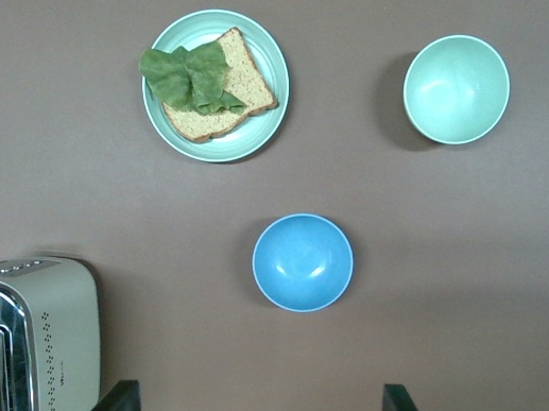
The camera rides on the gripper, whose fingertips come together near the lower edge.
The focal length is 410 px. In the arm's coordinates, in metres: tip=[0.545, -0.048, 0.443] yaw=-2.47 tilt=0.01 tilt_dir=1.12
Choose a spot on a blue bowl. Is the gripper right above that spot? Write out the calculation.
Blue bowl: pixel (302, 259)
Where the gripper would land: (285, 265)
Error right in the picture ≈ 0.025 m
Error up in the picture ≈ 0.009 m
Picture right, in the arm's axes = (cos(yaw), sin(yaw)) = (cos(-2.47), sin(-2.47)) = (-0.783, -0.622)
Picture up, in the arm's axes = (-sin(yaw), cos(yaw)) = (0.622, -0.783)
Move = error right · picture right + error up · picture up = 0.025 · (-0.783, -0.622) + 0.009 · (0.622, -0.783) = (-0.014, -0.023) m
Goal = tip + move = (0.545, -0.048) + (-0.014, -0.023) = (0.531, -0.071) m
Distance to move = √((-0.014)² + (-0.023)²) = 0.027 m
Lined up (within 0.02 m)? 0.027 ≥ 0.02, so no
